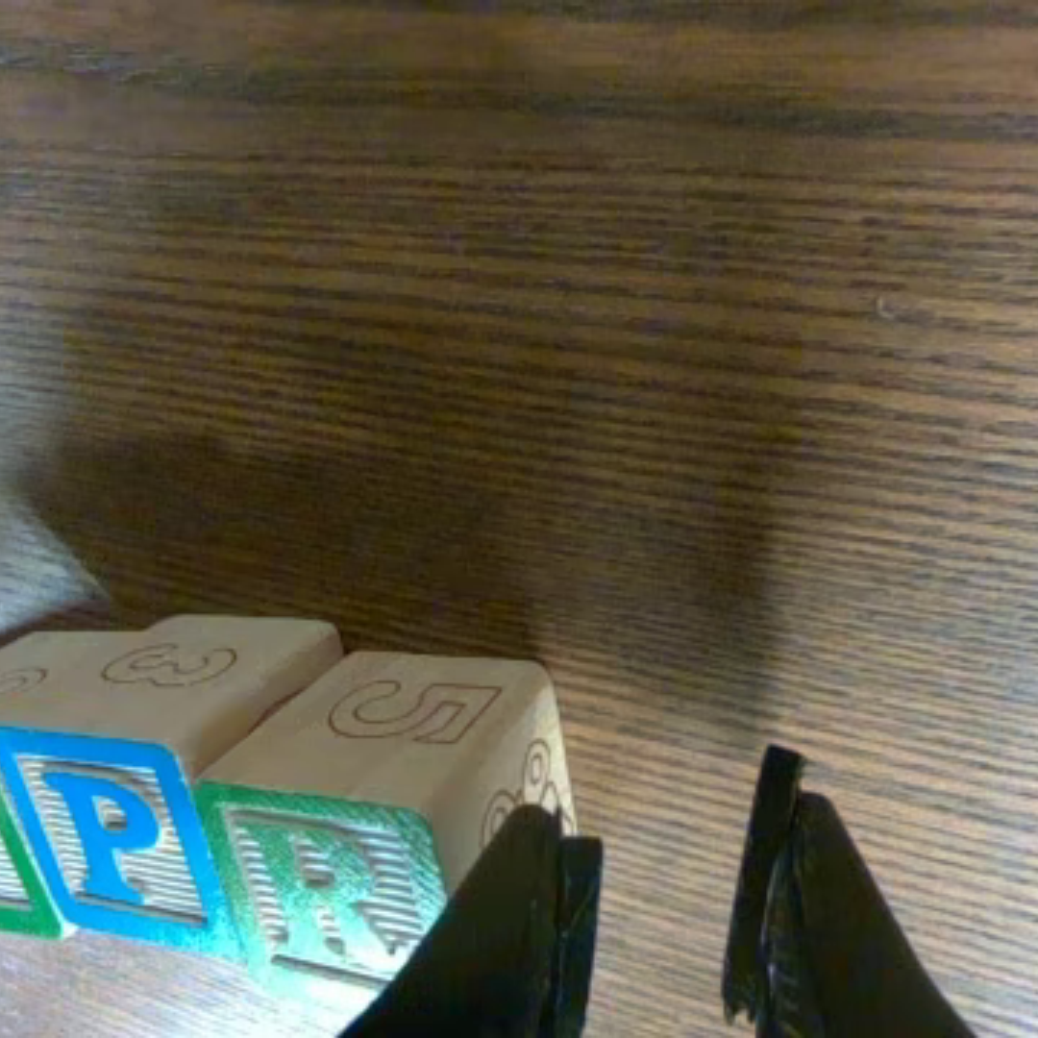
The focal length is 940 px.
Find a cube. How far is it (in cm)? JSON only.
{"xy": [358, 803], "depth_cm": 9.2}
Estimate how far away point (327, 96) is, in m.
0.101
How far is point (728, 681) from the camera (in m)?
0.109
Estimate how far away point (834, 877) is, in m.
0.072
